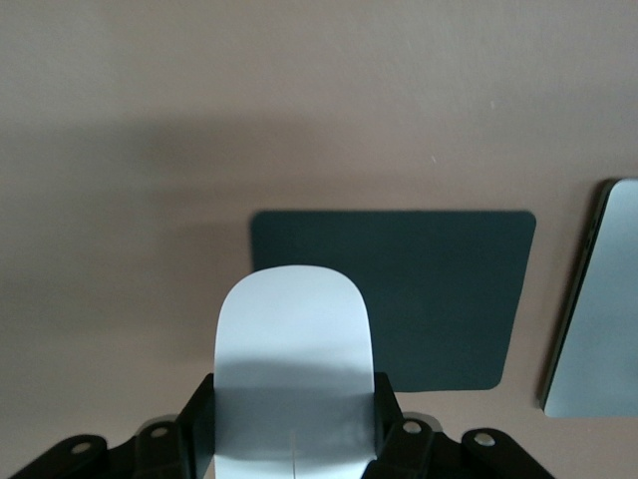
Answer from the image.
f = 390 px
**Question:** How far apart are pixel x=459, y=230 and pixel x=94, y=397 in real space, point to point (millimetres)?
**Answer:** Approx. 329 millimetres.

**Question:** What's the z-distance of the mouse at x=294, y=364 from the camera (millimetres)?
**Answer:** Approx. 136 millimetres.

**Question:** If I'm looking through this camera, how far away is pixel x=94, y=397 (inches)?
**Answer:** Approx. 12.8 inches.

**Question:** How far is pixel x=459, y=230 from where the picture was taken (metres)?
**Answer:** Approx. 0.281 metres.

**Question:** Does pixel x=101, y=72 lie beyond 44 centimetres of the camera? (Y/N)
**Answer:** N.

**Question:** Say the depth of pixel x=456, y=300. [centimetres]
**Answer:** Approx. 30.4 centimetres.

